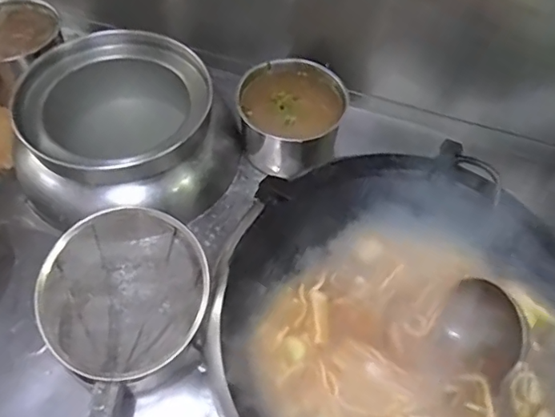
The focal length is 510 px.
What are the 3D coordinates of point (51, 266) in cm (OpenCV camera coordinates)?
(-31.5, 8.0, 71.4)

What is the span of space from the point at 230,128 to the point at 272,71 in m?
0.15

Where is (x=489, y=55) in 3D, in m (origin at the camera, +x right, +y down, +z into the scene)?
(0.445, -0.321, 1.056)

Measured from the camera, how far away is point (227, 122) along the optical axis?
99.3cm

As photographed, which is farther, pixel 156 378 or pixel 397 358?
pixel 156 378

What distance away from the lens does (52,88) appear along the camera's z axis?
86.4 cm

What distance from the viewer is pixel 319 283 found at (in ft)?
2.25

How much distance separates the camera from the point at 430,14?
1062mm

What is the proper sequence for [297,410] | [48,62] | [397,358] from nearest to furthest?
1. [297,410]
2. [397,358]
3. [48,62]

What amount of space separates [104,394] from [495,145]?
0.85 metres

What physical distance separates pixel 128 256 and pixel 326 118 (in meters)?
0.40

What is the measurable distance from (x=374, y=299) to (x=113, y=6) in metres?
0.89

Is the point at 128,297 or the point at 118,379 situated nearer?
the point at 118,379

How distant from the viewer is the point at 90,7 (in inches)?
44.85

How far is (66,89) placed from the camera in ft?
2.87

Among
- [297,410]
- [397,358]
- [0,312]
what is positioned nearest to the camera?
[297,410]

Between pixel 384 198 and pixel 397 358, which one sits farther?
pixel 384 198

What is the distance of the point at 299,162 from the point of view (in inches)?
36.42

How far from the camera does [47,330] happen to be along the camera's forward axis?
70.2cm

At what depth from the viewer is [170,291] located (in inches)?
28.60

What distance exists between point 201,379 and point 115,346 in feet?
0.42

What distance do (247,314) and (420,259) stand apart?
0.25 m

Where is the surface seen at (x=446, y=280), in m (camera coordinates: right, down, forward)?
(0.234, 0.100, 0.696)
